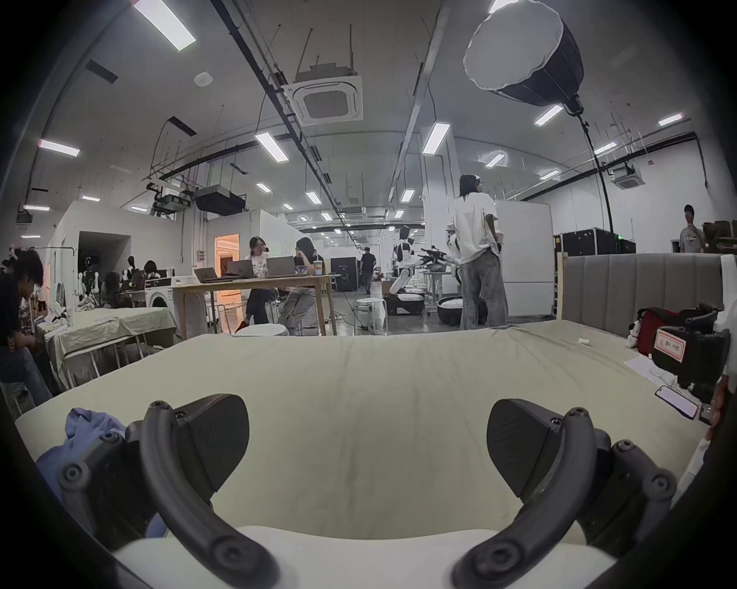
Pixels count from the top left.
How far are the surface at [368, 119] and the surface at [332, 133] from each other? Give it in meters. 1.24 metres
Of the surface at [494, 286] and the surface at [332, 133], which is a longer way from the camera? the surface at [332, 133]
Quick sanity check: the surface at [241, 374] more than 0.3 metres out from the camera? yes
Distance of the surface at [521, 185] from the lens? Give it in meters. 6.84 metres
